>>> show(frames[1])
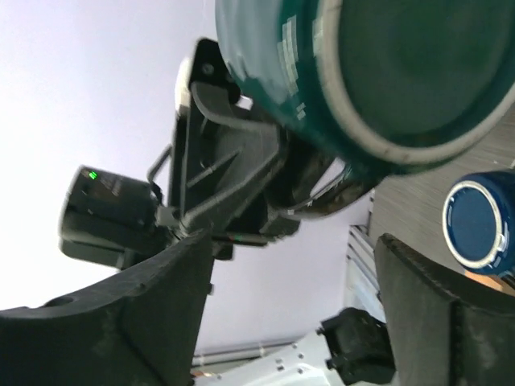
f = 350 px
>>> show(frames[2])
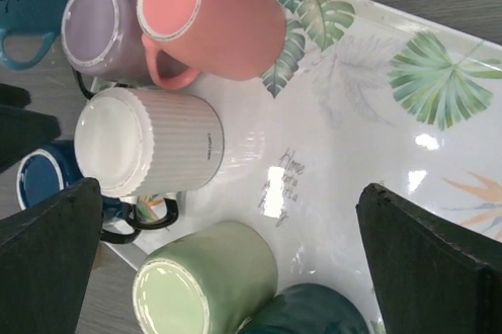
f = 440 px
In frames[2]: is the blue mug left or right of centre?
left
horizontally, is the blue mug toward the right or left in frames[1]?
right
